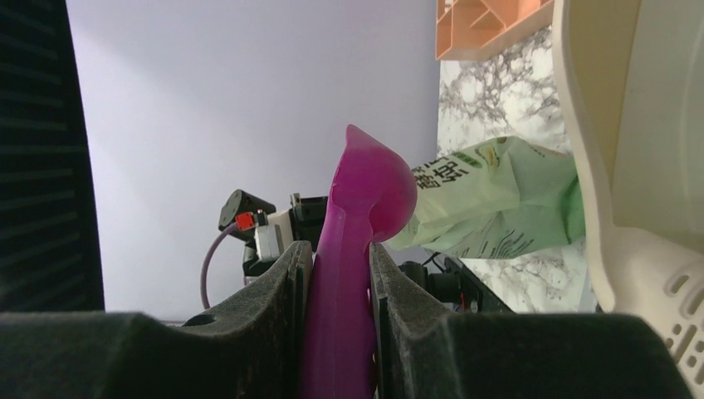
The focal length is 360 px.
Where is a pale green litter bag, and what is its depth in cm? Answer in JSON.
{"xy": [500, 208], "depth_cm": 34.3}
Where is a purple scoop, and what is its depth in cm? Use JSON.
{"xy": [373, 197], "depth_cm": 17.8}
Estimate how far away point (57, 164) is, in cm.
276.8
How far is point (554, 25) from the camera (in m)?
0.21
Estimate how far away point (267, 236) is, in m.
0.42
